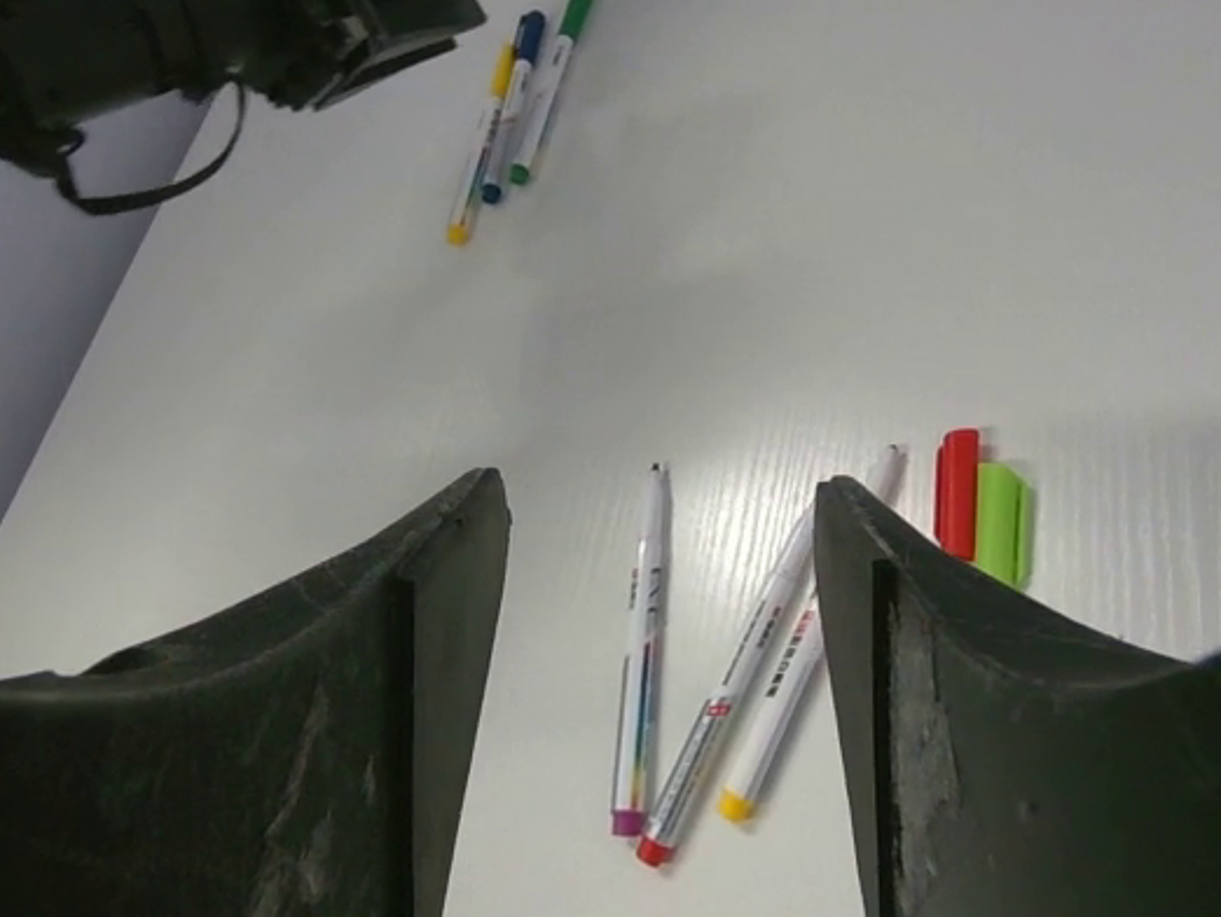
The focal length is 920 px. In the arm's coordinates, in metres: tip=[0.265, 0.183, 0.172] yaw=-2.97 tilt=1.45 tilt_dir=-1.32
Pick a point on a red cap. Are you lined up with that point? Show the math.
Red cap: at (656, 855)
Where the gripper would land, going straight down: (971, 686)
Offset right in the picture ≈ -0.104 m
Offset up in the picture ≈ -0.042 m
Picture right, in the arm's axes = (cos(yaw), sin(yaw)) = (cos(-2.97), sin(-2.97)) = (-0.985, -0.171)
Picture up, in the arm's axes = (-sin(yaw), cos(yaw)) = (0.171, -0.985)
Move = offset right × picture right + offset up × picture up = -0.104 × (-0.985, -0.171) + (-0.042) × (0.171, -0.985) = (0.095, 0.059) m
Target = tip + move = (0.265, 0.183) + (0.095, 0.059) = (0.360, 0.242) m
Distance to move = √(0.095² + 0.059²) = 0.112 m
Lined up (within 0.02 m)? 0.112 ≥ 0.02, so no
